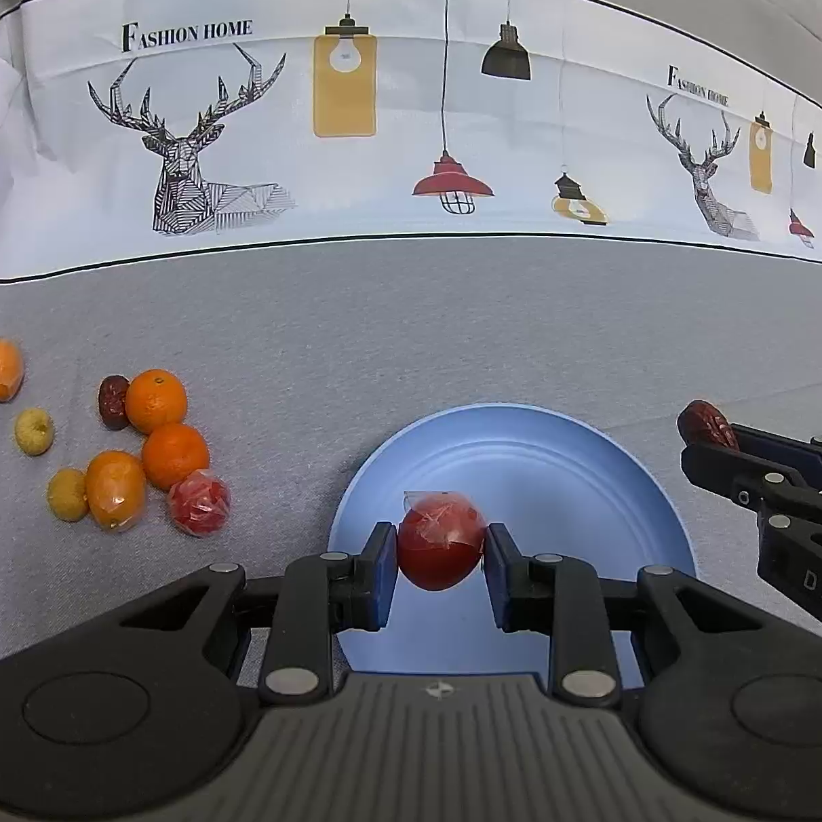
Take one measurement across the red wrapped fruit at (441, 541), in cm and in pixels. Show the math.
True span ≈ 3.0 cm
Edges: (439, 591), (443, 493)
Apparent span = √((443 − 439)² + (591 − 493)²) = 98 px
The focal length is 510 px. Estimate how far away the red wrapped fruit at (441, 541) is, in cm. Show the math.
Depth = focal length × true span ÷ apparent span = 510 × 3.0 ÷ 98 = 15.6 cm
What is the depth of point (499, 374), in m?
0.339
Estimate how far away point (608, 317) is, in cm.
39.9
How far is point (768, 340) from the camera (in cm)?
44.4
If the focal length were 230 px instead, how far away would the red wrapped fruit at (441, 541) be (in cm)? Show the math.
Depth = focal length × true span ÷ apparent span = 230 × 3.0 ÷ 98 = 7.0 cm
